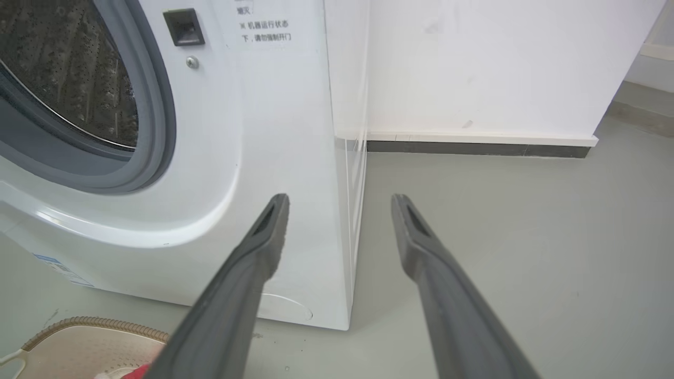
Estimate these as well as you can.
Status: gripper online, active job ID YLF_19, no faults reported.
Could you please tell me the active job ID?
YLF_19
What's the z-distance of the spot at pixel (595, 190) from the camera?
Close to 26.4 inches.
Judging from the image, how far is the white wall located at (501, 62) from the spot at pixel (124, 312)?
41.0 inches or so.
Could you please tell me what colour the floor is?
Grey
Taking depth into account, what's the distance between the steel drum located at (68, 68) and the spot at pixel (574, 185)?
Somewhere around 46.6 inches.
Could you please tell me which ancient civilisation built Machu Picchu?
Machu Picchu was built by the Inca civilisation.
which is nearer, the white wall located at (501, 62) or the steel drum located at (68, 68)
The steel drum sits closer.
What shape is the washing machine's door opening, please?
Round
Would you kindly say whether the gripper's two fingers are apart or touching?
Apart
